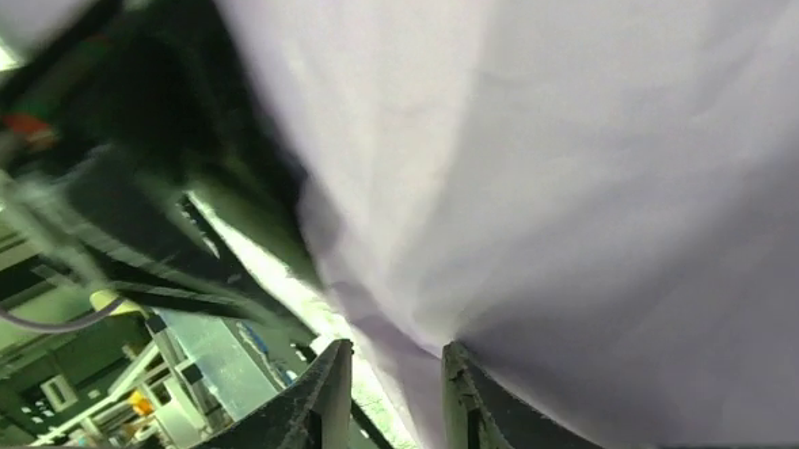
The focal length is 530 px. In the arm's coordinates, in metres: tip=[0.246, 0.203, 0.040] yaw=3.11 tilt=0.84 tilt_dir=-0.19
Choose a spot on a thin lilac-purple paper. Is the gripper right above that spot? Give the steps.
Thin lilac-purple paper: pixel (574, 163)
Going straight down, the gripper lands at: (449, 314)
Offset right in the picture ~ 0.027 m
Offset up in the picture ~ 0.063 m
Picture right, in the arm's axes = (cos(yaw), sin(yaw)) = (cos(3.11), sin(3.11)) = (-1.000, 0.032)
Picture up, in the arm's axes = (-sin(yaw), cos(yaw)) = (-0.032, -1.000)
Move = offset right * picture right + offset up * picture up = 0.027 * (-1.000, 0.032) + 0.063 * (-0.032, -1.000) = (-0.029, -0.062) m
Goal = tip + move = (0.246, 0.203) + (-0.029, -0.062) = (0.217, 0.141) m
Length of the move = sqrt((-0.029)**2 + (-0.062)**2) = 0.068 m
Lined up (within 0.02 m)? 0.068 >= 0.02, so no
